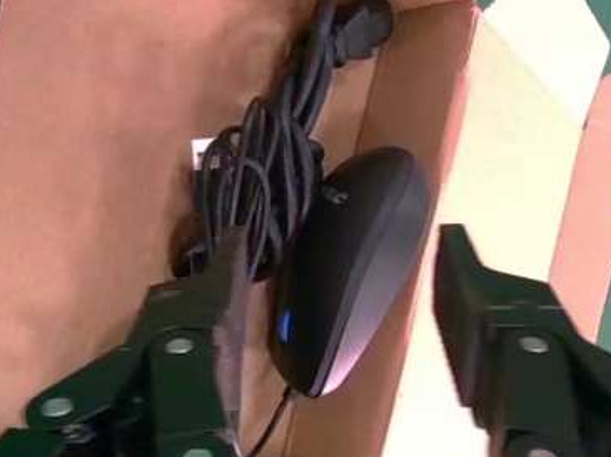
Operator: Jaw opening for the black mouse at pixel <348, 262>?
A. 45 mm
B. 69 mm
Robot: A
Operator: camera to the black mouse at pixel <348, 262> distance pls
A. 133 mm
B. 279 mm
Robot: B
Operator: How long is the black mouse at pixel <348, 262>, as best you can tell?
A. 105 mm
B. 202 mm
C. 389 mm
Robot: A
